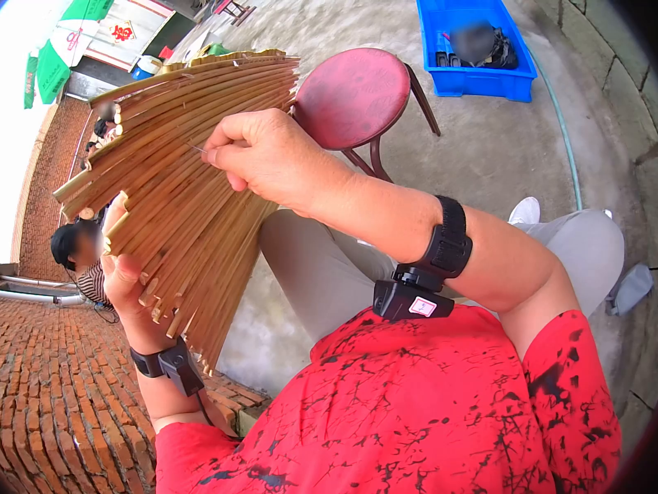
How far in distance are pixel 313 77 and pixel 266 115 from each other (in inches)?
18.49

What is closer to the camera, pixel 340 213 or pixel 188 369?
pixel 340 213

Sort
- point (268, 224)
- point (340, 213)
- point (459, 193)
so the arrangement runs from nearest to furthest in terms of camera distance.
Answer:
point (340, 213) → point (268, 224) → point (459, 193)

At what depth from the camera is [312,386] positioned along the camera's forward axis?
0.714 feet

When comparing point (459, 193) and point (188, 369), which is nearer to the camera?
point (188, 369)

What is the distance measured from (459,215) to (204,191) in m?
0.25

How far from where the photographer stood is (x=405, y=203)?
6.47 inches

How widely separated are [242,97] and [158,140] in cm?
15.8

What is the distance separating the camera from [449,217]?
0.17 m

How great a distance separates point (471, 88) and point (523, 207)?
45.1 cm

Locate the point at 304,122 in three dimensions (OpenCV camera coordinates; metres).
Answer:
(-0.049, -0.271, 0.503)

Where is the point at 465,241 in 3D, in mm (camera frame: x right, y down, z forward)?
(101, -4, 166)

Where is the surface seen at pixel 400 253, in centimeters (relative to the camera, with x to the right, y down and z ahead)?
(5.2, 0.5, 18.0)

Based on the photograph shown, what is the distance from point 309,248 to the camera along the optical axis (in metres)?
0.49

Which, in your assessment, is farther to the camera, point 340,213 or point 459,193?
point 459,193

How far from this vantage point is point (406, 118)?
841mm

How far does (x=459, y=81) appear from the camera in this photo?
645 mm

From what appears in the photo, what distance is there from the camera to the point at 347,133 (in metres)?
0.44

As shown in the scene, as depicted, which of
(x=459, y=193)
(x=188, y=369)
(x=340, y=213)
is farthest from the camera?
(x=459, y=193)

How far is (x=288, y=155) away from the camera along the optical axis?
0.15 metres

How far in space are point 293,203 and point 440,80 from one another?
867 millimetres

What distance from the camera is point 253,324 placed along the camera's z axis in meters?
1.11

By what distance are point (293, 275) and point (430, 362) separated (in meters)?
0.35
